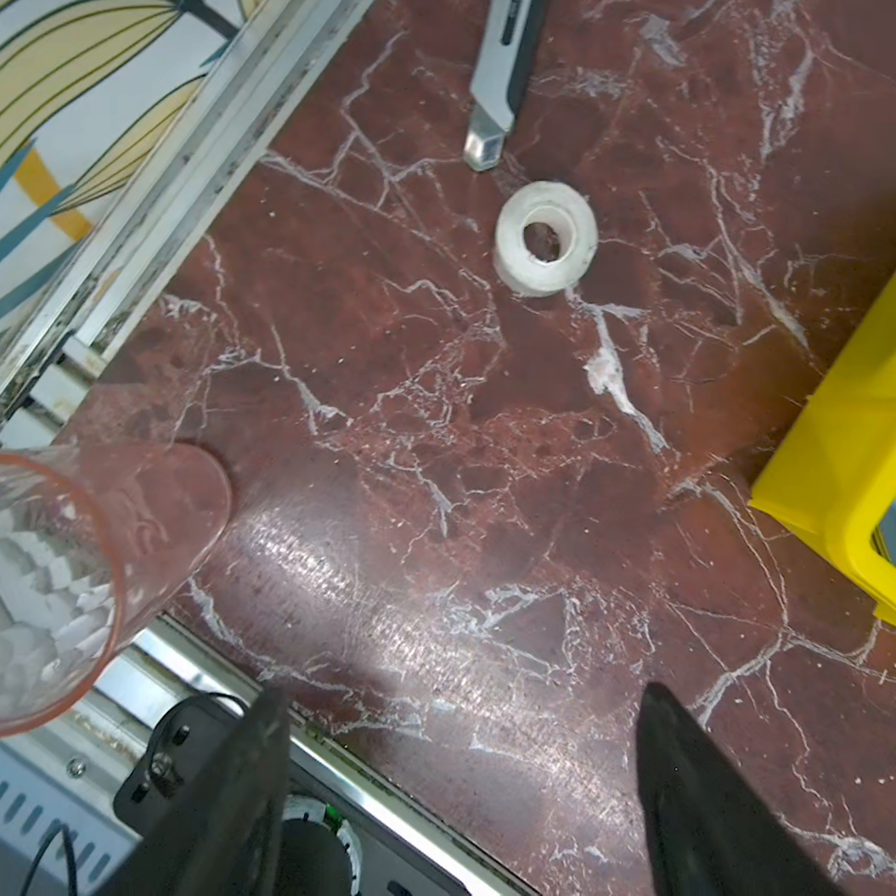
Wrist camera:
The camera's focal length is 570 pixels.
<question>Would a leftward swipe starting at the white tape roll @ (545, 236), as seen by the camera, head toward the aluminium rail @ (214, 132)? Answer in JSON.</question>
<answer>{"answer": "yes"}</answer>
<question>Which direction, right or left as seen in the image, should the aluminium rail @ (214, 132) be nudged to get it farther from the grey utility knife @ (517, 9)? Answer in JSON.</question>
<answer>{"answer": "left"}</answer>
